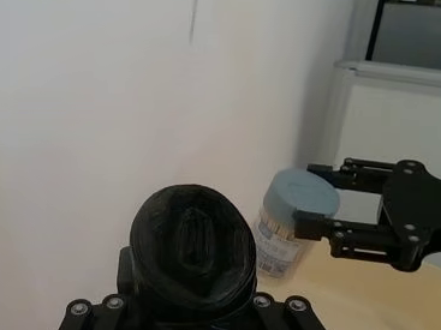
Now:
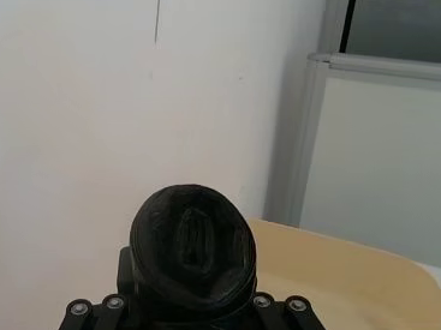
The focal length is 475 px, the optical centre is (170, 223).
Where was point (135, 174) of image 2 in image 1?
[164, 169]
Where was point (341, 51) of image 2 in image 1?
[368, 58]
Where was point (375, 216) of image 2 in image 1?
hidden
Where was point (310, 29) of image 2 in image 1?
[337, 37]
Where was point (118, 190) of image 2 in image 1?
[148, 183]
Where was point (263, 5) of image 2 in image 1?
[293, 11]
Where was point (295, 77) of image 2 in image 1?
[320, 84]
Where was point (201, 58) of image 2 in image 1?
[231, 59]
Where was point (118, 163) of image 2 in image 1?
[149, 157]
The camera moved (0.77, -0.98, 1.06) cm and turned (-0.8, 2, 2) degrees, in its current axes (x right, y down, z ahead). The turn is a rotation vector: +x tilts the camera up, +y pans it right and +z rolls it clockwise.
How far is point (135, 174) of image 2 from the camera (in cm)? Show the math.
Same point in image 1: (164, 169)
Lens distortion: small
With the camera's turn undone = (164, 169) rotated by (0.8, -2, -2) degrees = (145, 163)
Parallax in y = 163 − 174 = -11 px
Pixels from centre = 163 − 223 = -60 px
Depth = (focal length × move down − pixels from centre × move ahead) / parallax = (475 × (-0.98) − (-60) × 1.06) / (-11) = (-465.5 − (-63.6)) / (-11) = -401.9 / (-11) = 36.5 cm
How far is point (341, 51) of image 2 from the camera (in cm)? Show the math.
Same point in image 1: (368, 58)
Lens distortion: small
With the camera's turn undone = (368, 58) rotated by (0.8, -2, -2) degrees = (344, 46)
Parallax in y = 46 − 51 = -5 px, too small to triangulate
Estimated depth ≈ 91.7 cm
